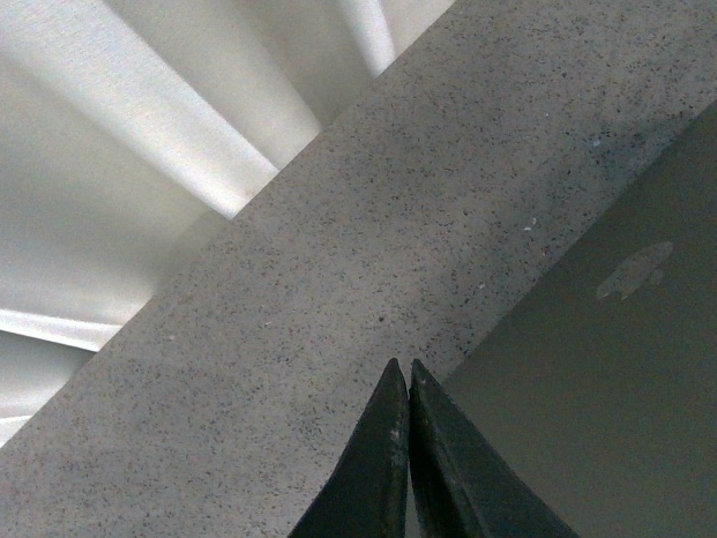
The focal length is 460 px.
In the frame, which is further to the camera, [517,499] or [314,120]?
[314,120]

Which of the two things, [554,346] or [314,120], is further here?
[314,120]

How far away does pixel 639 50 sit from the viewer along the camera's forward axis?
31.7 centimetres

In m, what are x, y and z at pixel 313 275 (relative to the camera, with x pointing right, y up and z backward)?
(-0.034, -0.005, -0.344)

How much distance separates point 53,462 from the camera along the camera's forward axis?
0.37m

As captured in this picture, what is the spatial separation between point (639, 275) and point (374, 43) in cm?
25.9

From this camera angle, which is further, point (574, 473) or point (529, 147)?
point (529, 147)

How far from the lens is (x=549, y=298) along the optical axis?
10.85 inches

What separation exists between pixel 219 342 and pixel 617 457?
0.886ft

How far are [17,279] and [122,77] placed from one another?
0.15 m

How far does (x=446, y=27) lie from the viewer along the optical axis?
385 mm

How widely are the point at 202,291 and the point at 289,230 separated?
88 mm

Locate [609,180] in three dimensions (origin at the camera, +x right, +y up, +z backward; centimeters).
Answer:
(15.9, 5.6, -29.3)

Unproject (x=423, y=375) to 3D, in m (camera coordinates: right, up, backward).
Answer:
(0.013, -0.021, -0.090)

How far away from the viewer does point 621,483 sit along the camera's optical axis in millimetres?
227

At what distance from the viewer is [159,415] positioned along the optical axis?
1.140 feet

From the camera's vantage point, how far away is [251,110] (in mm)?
325

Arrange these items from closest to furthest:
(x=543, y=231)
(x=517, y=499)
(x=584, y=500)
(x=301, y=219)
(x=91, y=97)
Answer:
(x=517, y=499) → (x=584, y=500) → (x=91, y=97) → (x=543, y=231) → (x=301, y=219)

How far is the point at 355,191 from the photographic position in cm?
35.8

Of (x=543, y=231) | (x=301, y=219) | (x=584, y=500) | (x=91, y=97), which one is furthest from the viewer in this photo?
(x=301, y=219)

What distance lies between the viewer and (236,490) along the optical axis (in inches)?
12.03

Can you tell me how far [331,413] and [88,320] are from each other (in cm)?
20.8

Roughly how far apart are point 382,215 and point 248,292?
4.71 inches
